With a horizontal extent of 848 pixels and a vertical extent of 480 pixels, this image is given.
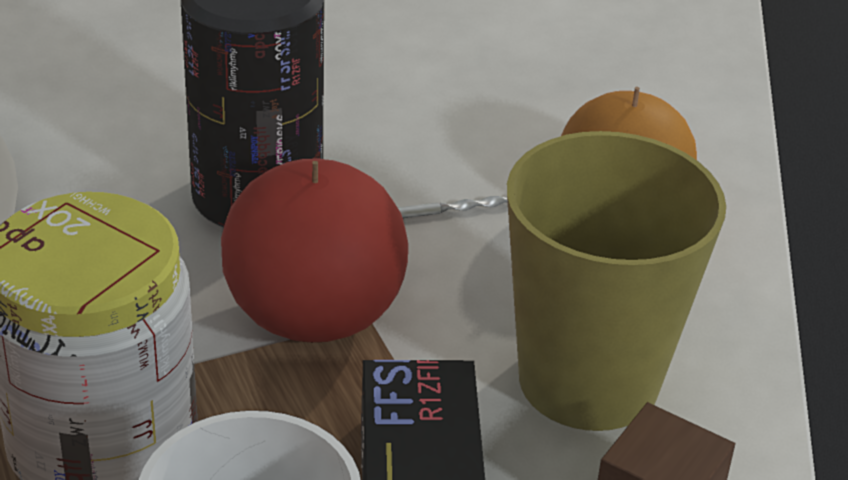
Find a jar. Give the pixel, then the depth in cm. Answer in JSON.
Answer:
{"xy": [92, 337], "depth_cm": 61.0}

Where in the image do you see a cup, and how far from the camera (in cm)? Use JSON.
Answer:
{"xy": [601, 306], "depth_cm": 65.8}

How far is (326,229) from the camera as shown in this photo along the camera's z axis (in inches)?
27.54

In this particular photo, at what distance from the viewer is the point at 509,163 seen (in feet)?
2.843

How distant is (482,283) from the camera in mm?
789

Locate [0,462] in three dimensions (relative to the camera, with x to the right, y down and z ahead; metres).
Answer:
(-0.175, 0.092, 0.683)

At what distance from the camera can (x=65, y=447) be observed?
2.098ft

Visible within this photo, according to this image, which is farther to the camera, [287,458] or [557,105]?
[557,105]

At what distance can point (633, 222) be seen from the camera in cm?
72.6

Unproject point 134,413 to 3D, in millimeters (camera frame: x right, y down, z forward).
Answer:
(-112, 67, 636)

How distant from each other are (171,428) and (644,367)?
0.197m

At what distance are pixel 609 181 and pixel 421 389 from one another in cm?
12.7

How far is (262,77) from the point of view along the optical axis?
0.750 meters

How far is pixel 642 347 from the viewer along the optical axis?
67.9cm

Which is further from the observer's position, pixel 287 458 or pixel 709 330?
pixel 709 330

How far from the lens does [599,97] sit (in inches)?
32.01

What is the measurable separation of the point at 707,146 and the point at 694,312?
13.8cm

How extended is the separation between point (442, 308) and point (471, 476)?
0.489 feet

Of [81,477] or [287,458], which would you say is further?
[81,477]
